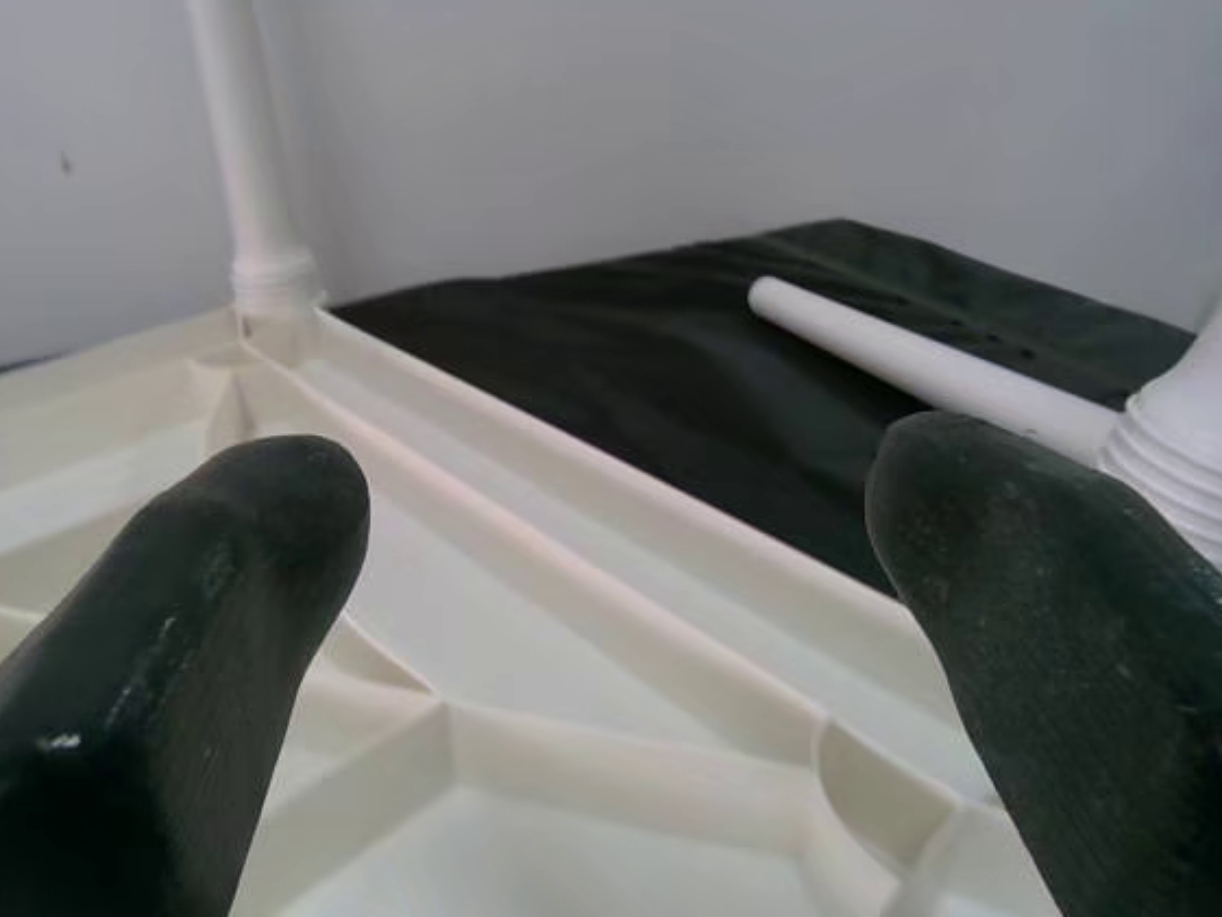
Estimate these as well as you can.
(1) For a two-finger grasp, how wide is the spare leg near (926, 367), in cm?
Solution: 3.0
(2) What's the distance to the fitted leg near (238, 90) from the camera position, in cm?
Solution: 47.2
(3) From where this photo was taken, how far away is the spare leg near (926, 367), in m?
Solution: 0.442
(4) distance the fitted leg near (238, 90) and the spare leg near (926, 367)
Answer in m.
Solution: 0.387
